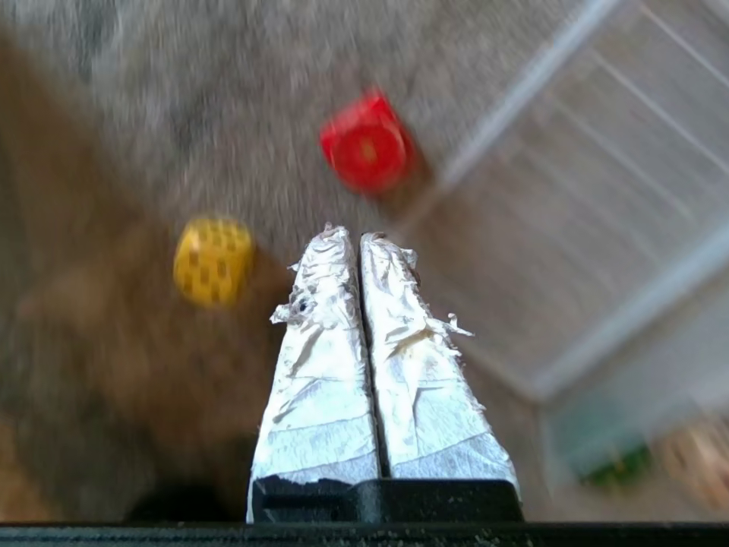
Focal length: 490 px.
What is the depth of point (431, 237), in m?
0.368
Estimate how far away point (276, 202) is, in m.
0.384
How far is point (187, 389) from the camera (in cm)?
48.0
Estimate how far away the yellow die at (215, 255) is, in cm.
38.7
